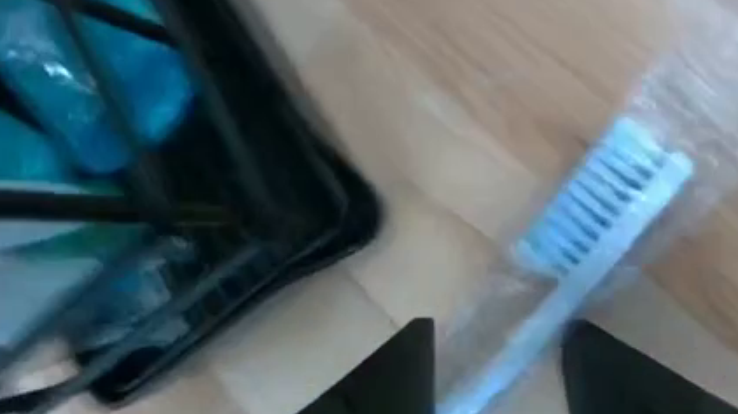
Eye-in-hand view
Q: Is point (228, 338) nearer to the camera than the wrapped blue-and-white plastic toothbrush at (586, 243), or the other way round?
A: The wrapped blue-and-white plastic toothbrush at (586, 243) is in front.
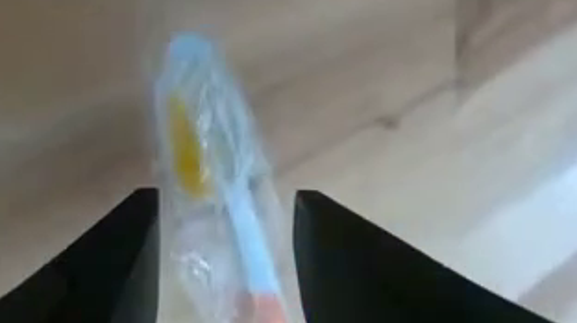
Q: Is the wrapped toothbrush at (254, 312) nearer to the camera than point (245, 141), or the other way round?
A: Point (245, 141) is in front.
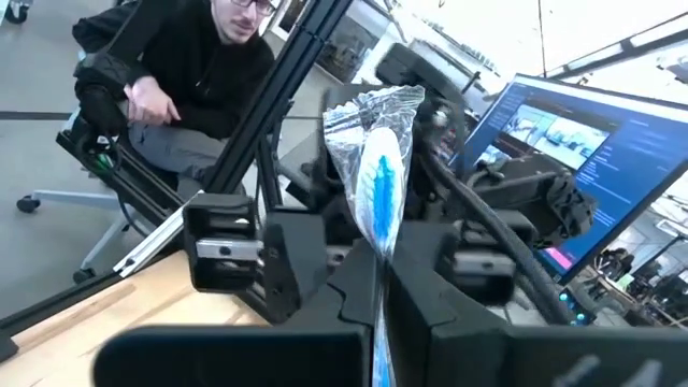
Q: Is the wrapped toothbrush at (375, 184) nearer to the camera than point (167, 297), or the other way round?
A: The wrapped toothbrush at (375, 184) is in front.
